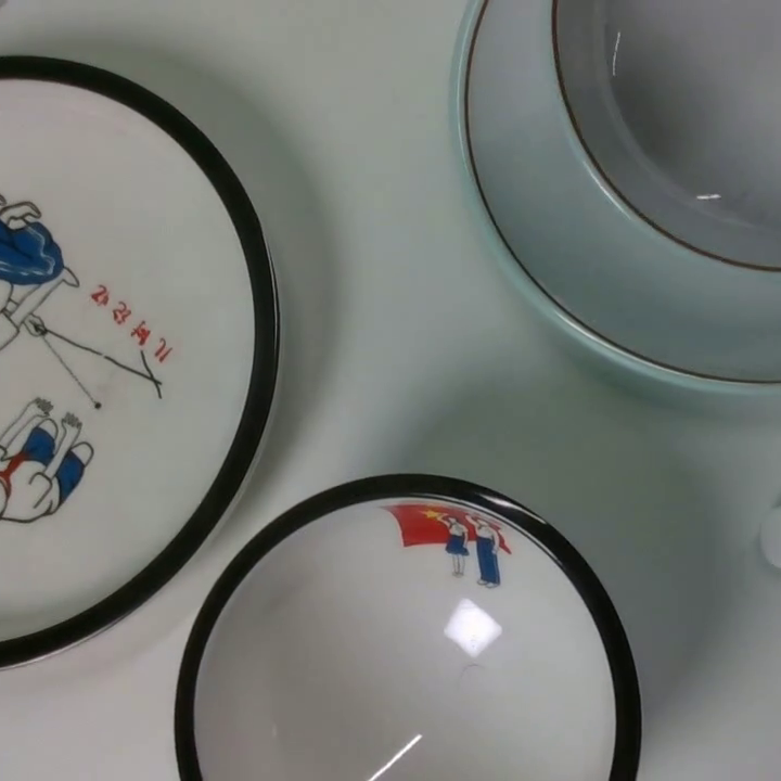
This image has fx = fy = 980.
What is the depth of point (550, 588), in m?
0.254
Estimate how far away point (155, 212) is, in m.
0.315
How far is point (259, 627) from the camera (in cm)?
25.8
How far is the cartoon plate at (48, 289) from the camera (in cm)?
30.1
